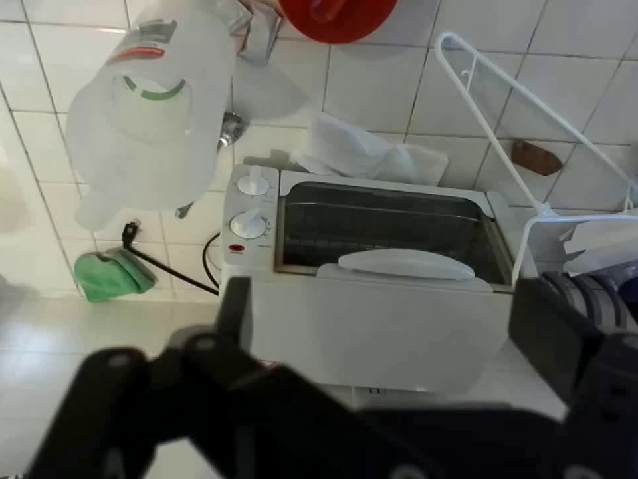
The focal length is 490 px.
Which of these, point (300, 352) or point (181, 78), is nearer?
point (181, 78)

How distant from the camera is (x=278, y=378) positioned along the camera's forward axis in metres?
0.10

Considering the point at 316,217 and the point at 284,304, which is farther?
the point at 316,217

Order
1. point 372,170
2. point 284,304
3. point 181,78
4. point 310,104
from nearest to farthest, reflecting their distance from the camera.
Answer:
point 181,78
point 284,304
point 310,104
point 372,170

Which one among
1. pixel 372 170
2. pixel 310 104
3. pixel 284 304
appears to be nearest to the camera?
pixel 284 304

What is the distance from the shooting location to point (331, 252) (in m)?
0.64

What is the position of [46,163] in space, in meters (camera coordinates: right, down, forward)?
(-0.376, -0.104, 0.653)

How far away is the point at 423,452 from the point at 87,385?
0.218ft

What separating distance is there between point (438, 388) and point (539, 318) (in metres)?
0.57

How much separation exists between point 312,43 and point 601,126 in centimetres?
38.2

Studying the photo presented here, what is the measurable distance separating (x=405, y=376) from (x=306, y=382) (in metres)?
0.59

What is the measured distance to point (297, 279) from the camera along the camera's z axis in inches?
20.33

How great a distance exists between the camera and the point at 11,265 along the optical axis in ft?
2.60

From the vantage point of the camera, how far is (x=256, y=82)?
0.58 metres

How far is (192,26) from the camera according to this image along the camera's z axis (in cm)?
46.5

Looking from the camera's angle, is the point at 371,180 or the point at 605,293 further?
the point at 605,293

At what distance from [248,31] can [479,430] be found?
0.53 meters

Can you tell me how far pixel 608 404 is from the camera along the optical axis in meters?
0.09

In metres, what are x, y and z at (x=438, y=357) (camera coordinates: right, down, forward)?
(0.150, 0.149, 0.624)

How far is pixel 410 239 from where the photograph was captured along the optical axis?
667 mm

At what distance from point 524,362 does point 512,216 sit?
1.039ft

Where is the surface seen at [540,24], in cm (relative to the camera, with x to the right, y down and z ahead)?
(23.9, -23.3, 54.2)

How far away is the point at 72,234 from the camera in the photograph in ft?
2.45
